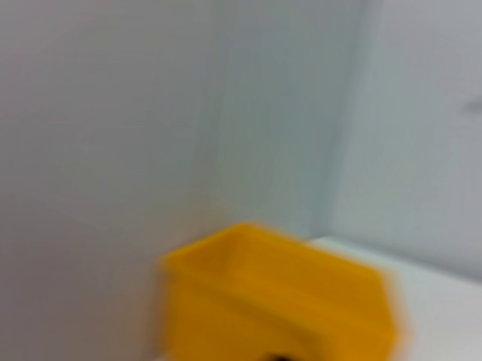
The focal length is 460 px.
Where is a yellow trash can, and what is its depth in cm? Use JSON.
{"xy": [300, 307], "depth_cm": 51.7}
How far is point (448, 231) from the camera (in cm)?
76.9
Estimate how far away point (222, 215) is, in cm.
54.7
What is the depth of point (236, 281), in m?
0.563
